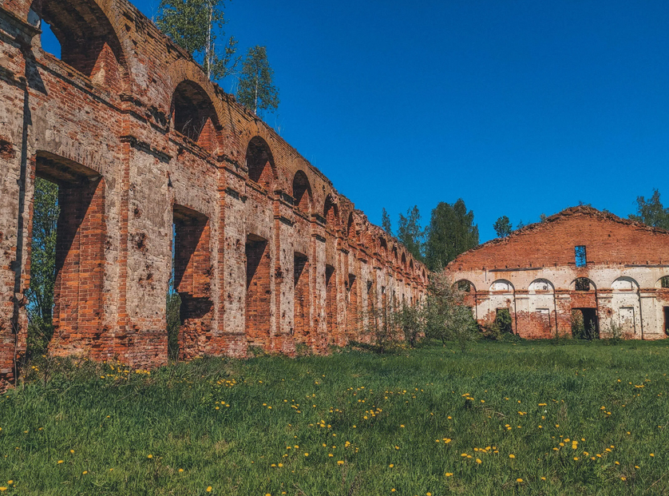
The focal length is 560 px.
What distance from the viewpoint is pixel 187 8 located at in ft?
75.9

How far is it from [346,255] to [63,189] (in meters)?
14.2

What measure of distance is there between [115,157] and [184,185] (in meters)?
2.08

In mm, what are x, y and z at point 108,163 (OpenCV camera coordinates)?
(-3662, -1373, 9025)

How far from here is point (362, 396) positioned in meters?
7.71

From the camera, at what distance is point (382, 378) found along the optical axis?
31.9ft

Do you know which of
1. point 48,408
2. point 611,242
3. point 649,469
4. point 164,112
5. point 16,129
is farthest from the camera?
point 611,242

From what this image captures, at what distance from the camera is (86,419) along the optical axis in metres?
5.59

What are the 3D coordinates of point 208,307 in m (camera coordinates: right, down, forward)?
(-2.69, 1.27, 11.95)

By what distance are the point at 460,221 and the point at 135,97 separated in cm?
4220

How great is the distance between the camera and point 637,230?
105 feet

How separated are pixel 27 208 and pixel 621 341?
91.6ft

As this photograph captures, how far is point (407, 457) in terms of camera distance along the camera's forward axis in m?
5.05

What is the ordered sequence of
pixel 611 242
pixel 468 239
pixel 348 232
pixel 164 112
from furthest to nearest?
pixel 468 239 → pixel 611 242 → pixel 348 232 → pixel 164 112

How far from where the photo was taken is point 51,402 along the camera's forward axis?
20.2 feet

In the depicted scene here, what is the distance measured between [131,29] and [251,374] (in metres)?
6.34

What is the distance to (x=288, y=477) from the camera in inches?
174

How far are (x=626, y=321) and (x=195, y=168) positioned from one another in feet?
90.7

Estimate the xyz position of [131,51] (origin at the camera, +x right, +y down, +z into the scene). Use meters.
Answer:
(-3.52, -3.40, 9.65)

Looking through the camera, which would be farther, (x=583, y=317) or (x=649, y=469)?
(x=583, y=317)

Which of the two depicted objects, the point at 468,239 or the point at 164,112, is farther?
the point at 468,239

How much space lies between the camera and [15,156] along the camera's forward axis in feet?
23.1

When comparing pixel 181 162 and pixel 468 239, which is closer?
pixel 181 162
